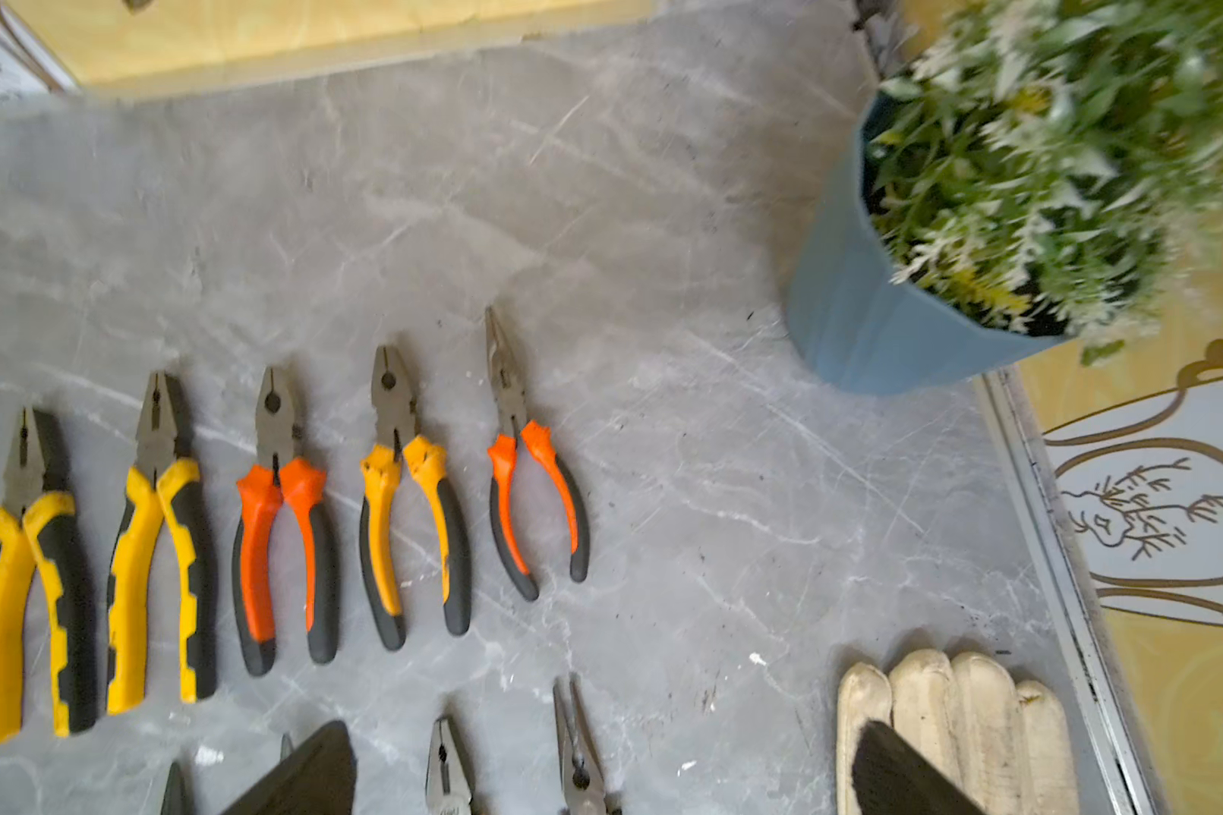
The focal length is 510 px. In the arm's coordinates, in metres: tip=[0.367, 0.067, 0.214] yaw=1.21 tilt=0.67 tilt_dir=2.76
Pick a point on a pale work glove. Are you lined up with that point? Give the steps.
Pale work glove: at (954, 750)
Spot straight below the gripper: (587, 631)
Error right in the picture ≈ 0.205 m
Error up in the picture ≈ -0.056 m
Picture right, in the arm's axes = (cos(yaw), sin(yaw)) = (cos(1.21), sin(1.21)) = (0.353, 0.936)
Picture up, in the arm's axes = (-sin(yaw), cos(yaw)) = (-0.936, 0.353)
Move = error right × picture right + error up × picture up = 0.205 × (0.353, 0.936) + (-0.056) × (-0.936, 0.353) = (0.125, 0.172) m
Target = tip + move = (0.367, 0.067) + (0.125, 0.172) = (0.492, 0.239) m
Distance to move = √(0.125² + 0.172²) = 0.213 m
Lined up (within 0.02 m)? 0.213 ≥ 0.02, so no
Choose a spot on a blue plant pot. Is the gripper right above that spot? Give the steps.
Blue plant pot: at (867, 300)
Spot straight below the gripper: (587, 631)
Error right in the picture ≈ 0.129 m
Error up in the picture ≈ 0.149 m
Picture right, in the arm's axes = (cos(yaw), sin(yaw)) = (cos(1.21), sin(1.21)) = (0.353, 0.936)
Picture up, in the arm's axes = (-sin(yaw), cos(yaw)) = (-0.936, 0.353)
Move = error right × picture right + error up × picture up = 0.129 × (0.353, 0.936) + 0.149 × (-0.936, 0.353) = (-0.094, 0.173) m
Target = tip + move = (0.367, 0.067) + (-0.094, 0.173) = (0.273, 0.240) m
Distance to move = √((-0.094)² + 0.173²) = 0.197 m
Lined up (within 0.02 m)? 0.197 ≥ 0.02, so no
